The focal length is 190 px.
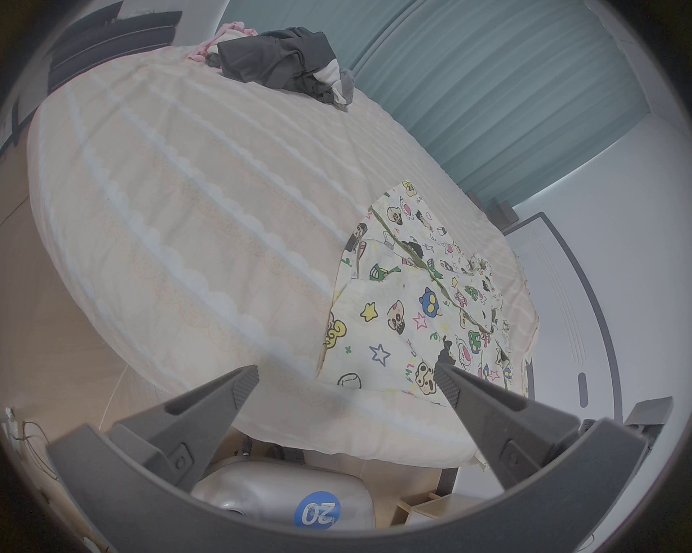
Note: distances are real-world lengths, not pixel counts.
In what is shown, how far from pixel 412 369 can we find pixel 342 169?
0.333 meters

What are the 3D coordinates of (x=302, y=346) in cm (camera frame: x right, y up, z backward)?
(-3.8, -6.1, -15.6)

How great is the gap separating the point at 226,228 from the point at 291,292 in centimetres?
8.7

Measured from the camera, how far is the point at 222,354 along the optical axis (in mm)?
119

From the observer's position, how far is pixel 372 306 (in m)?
0.202

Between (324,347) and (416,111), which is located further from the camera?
(416,111)

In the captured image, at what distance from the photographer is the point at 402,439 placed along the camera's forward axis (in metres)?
0.174

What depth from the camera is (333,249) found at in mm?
218

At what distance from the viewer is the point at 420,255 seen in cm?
31.3

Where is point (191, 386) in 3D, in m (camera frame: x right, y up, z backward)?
(-0.111, -0.079, -0.098)

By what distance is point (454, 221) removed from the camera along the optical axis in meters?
0.597

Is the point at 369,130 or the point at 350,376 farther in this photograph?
the point at 369,130

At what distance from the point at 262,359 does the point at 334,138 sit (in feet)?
1.380

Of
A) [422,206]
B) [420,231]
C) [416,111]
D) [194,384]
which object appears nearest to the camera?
[194,384]

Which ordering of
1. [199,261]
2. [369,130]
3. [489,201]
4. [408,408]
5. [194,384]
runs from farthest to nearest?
[489,201] > [369,130] > [408,408] > [199,261] > [194,384]

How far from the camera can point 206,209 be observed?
0.481 feet

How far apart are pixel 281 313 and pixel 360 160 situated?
1.189ft

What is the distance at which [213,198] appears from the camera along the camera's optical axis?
154mm

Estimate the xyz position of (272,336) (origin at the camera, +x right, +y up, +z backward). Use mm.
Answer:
(-61, -49, -145)

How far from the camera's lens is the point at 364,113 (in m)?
0.616

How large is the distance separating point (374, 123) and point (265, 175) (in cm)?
67.0

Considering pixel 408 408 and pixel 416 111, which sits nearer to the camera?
pixel 408 408

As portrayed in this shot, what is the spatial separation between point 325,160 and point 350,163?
0.200 ft
